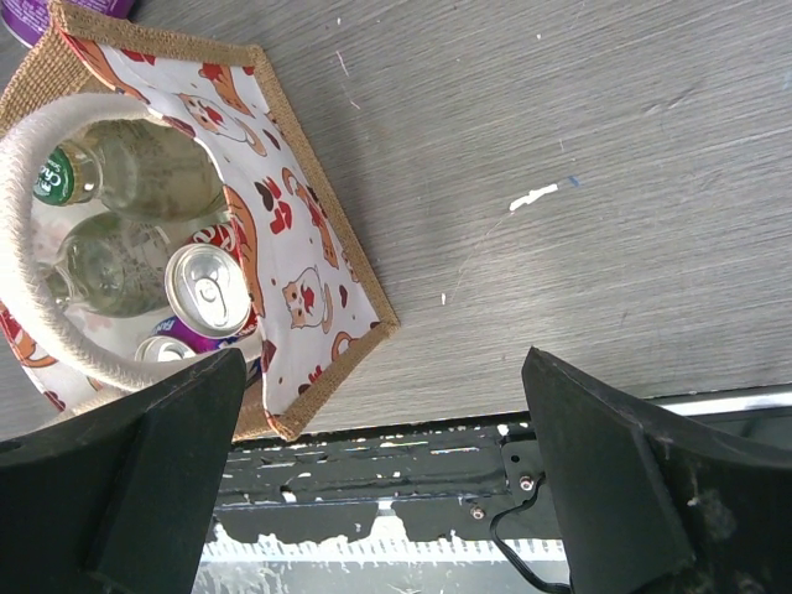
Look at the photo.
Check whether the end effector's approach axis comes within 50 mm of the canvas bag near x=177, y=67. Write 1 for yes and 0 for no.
0
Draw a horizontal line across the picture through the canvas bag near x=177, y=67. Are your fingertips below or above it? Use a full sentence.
In the picture, the fingertips are below the canvas bag near x=177, y=67.
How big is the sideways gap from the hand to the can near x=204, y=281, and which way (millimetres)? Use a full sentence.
To line the gripper up with the can near x=204, y=281, it needs to move 96 mm left.
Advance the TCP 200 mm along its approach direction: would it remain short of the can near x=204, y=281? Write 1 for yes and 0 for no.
0
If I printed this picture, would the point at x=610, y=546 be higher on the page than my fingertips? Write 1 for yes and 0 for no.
0.
